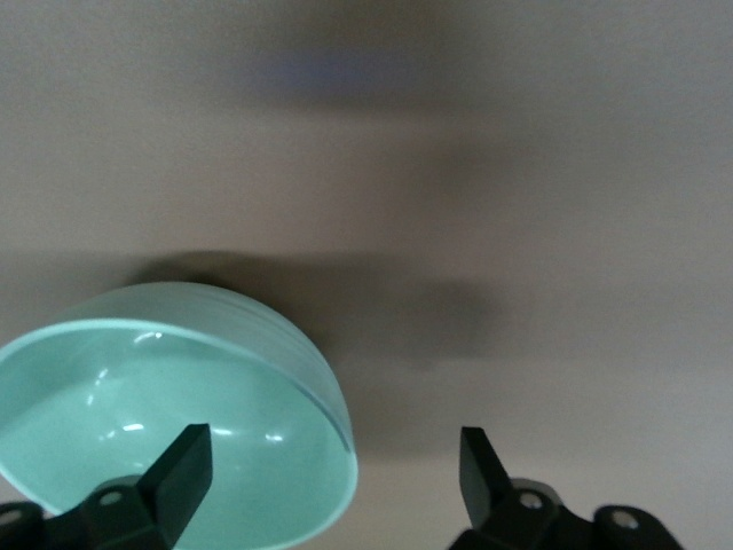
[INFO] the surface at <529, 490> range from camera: 11 centimeters
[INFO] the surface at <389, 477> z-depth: 26 centimeters
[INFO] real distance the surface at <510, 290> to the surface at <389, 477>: 14 centimeters
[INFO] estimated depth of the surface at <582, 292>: 18 centimeters
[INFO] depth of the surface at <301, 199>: 16 centimeters
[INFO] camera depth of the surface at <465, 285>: 18 centimeters
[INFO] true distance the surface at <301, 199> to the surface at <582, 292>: 12 centimeters
